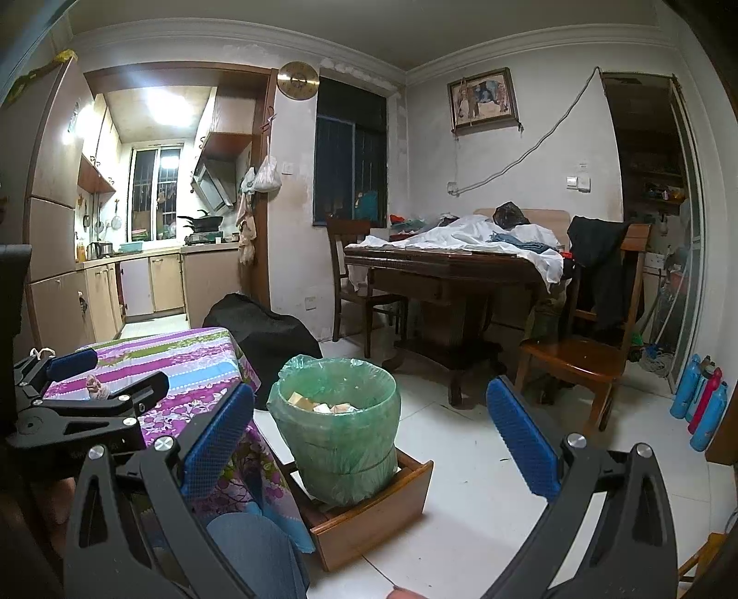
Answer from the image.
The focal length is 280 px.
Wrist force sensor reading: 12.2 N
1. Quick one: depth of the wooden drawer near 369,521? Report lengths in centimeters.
Around 50 cm.
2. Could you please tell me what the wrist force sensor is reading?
12.2 N
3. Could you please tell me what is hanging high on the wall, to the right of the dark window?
It is a framed picture.
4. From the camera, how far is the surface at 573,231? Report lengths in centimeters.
Estimated at 103 cm.
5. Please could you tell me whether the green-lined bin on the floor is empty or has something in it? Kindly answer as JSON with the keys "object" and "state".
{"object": "green-lined bin", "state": "has something in it"}
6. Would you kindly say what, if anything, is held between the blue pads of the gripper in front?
Nothing is held between the blue pads; the gripper is open and empty.
